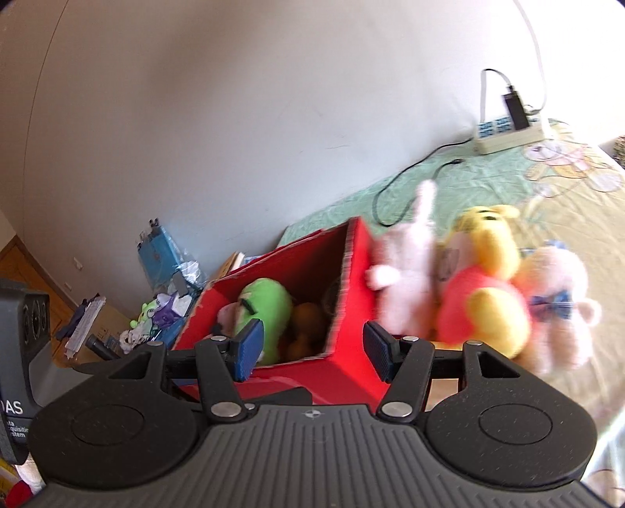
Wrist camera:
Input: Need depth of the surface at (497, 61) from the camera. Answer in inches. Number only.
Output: 17.1
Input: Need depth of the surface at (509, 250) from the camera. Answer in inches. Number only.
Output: 8.0
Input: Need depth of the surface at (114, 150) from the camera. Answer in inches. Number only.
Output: 31.4
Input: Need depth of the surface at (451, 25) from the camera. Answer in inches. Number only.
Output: 16.3
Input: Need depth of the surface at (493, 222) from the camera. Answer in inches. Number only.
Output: 9.1
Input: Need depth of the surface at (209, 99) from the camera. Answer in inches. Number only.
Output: 25.3
